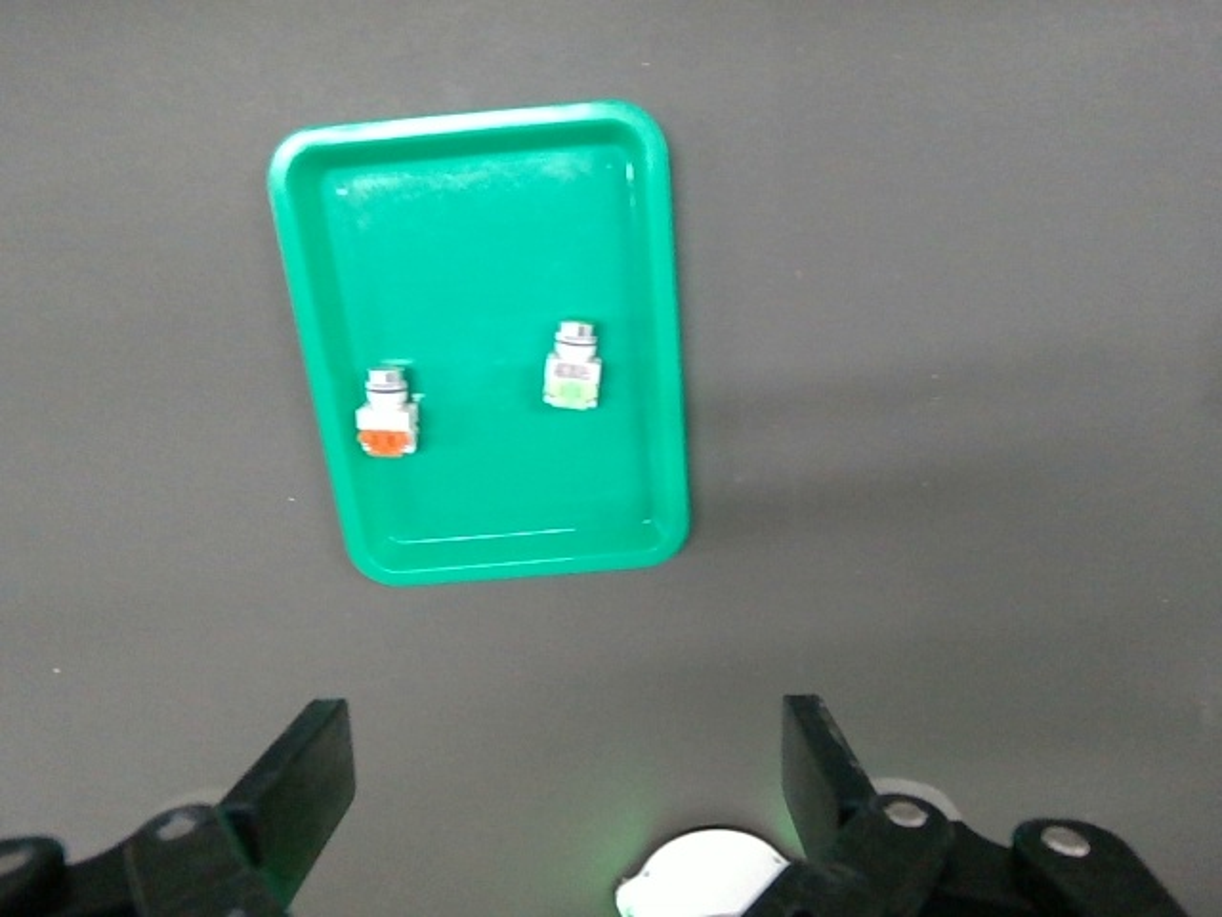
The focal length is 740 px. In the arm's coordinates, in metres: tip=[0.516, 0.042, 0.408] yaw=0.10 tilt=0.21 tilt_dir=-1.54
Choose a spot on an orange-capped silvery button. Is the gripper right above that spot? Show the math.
Orange-capped silvery button: at (388, 417)
Spot straight below the gripper: (610, 389)
Gap right in the image ≈ -0.162 m
Gap up in the image ≈ -0.013 m
Image right, in the arm's axes = (cos(yaw), sin(yaw)) = (cos(0.10), sin(0.10)) = (0.995, 0.100)
Image up, in the arm's axes = (-sin(yaw), cos(yaw)) = (-0.100, 0.995)
Move = gap right × image right + gap up × image up = -0.162 × (0.995, 0.100) + (-0.013) × (-0.100, 0.995) = (-0.160, -0.029) m
New position = tip + move = (0.516, 0.042) + (-0.160, -0.029) = (0.356, 0.013) m
Distance to move = √((-0.160)² + (-0.029)²) = 0.163 m
Lined up (within 0.02 m)? 0.163 ≥ 0.02, so no
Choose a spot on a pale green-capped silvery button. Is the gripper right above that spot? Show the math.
Pale green-capped silvery button: at (571, 367)
Spot straight below the gripper: (610, 389)
Gap right in the image ≈ -0.026 m
Gap up in the image ≈ 0.022 m
Image right, in the arm's axes = (cos(yaw), sin(yaw)) = (cos(0.10), sin(0.10)) = (0.995, 0.100)
Image up, in the arm's axes = (-sin(yaw), cos(yaw)) = (-0.100, 0.995)
Move = gap right × image right + gap up × image up = -0.026 × (0.995, 0.100) + 0.022 × (-0.100, 0.995) = (-0.028, 0.019) m
New position = tip + move = (0.516, 0.042) + (-0.028, 0.019) = (0.488, 0.061) m
Distance to move = √((-0.028)² + 0.019²) = 0.034 m
Lined up (within 0.02 m)? 0.034 ≥ 0.02, so no
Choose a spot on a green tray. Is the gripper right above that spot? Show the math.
Green tray: at (480, 251)
Spot straight below the gripper: (610, 389)
Gap right in the image ≈ -0.091 m
Gap up in the image ≈ 0.103 m
Image right, in the arm's axes = (cos(yaw), sin(yaw)) = (cos(0.10), sin(0.10)) = (0.995, 0.100)
Image up, in the arm's axes = (-sin(yaw), cos(yaw)) = (-0.100, 0.995)
Move = gap right × image right + gap up × image up = -0.091 × (0.995, 0.100) + 0.103 × (-0.100, 0.995) = (-0.101, 0.093) m
New position = tip + move = (0.516, 0.042) + (-0.101, 0.093) = (0.415, 0.135) m
Distance to move = √((-0.101)² + 0.093²) = 0.137 m
Lined up (within 0.02 m)? 0.137 ≥ 0.02, so no
